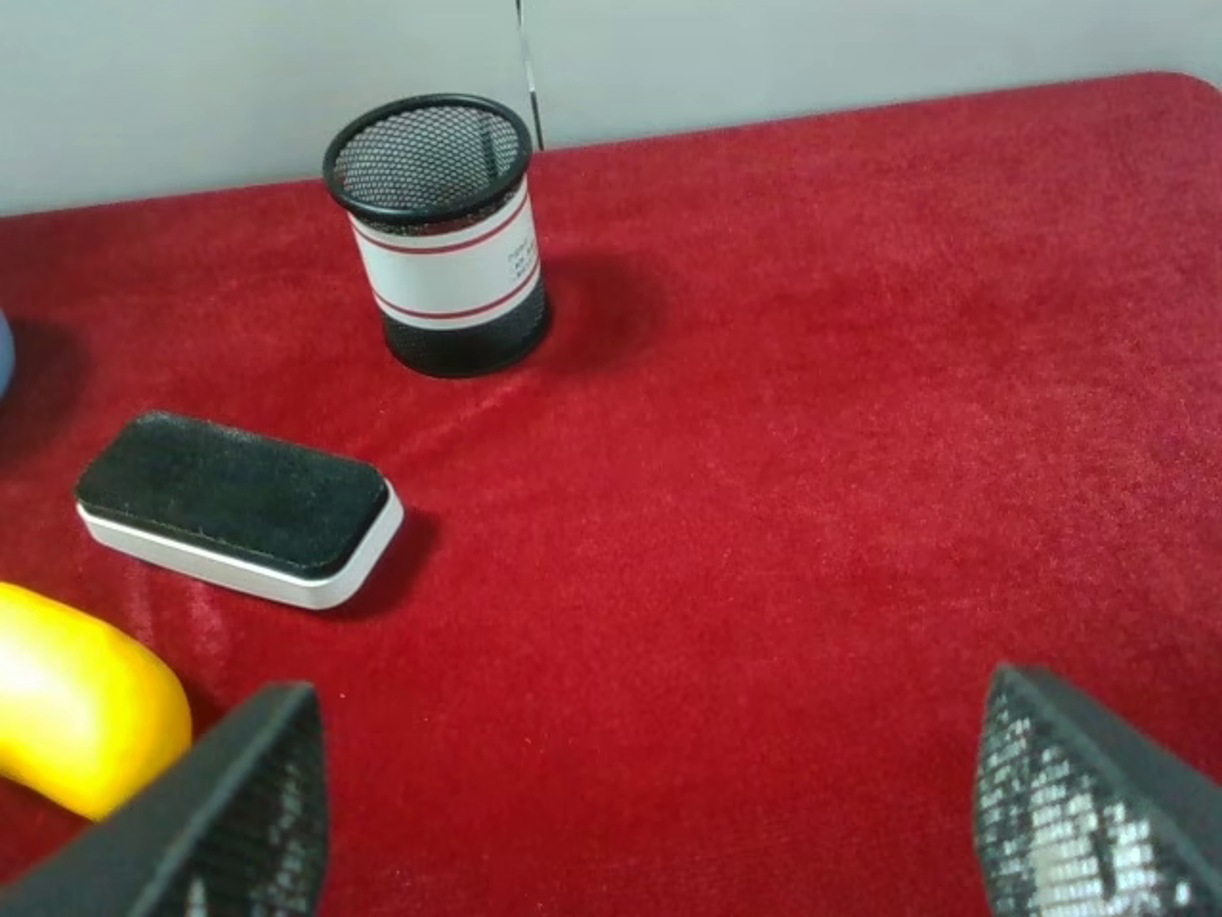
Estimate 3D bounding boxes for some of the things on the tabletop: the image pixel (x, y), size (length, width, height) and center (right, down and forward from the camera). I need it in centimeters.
- black whiteboard eraser: [279, 520]; [12.5, 5.8, 3.2]; [-14.8, 2.4, 47.3] cm

